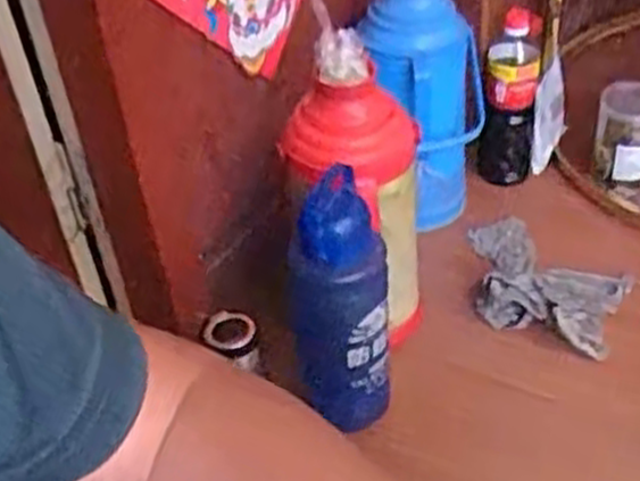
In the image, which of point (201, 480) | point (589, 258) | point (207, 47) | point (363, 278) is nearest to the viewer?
point (201, 480)

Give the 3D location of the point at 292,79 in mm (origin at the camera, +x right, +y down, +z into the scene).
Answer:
(-32, -195, 1135)

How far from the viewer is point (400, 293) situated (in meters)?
1.103

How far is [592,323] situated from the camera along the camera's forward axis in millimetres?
1123

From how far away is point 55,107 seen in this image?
2.916ft

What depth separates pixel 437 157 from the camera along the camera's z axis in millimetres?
1230

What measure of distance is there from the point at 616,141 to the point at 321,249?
63.5 centimetres

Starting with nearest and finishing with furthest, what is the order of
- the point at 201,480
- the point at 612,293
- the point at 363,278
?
the point at 201,480 < the point at 363,278 < the point at 612,293

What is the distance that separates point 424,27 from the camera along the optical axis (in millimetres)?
1135

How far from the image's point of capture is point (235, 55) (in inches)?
41.69

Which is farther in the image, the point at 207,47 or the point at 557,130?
the point at 557,130

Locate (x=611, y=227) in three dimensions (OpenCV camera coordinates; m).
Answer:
(0.420, -0.019, 1.286)

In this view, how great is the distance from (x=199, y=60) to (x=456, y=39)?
31.7 cm

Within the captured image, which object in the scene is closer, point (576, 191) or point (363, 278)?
point (363, 278)

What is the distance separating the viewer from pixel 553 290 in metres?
1.184

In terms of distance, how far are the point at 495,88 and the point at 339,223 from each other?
47.1 centimetres

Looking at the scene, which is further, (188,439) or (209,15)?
(209,15)

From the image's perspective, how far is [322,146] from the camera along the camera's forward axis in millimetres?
995

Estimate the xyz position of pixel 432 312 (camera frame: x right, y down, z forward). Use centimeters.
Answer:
(15.1, 9.6, 120.3)

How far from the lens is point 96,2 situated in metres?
0.795

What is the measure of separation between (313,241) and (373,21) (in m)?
0.401

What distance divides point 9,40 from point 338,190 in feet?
1.057

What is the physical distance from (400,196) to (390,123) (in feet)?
0.260
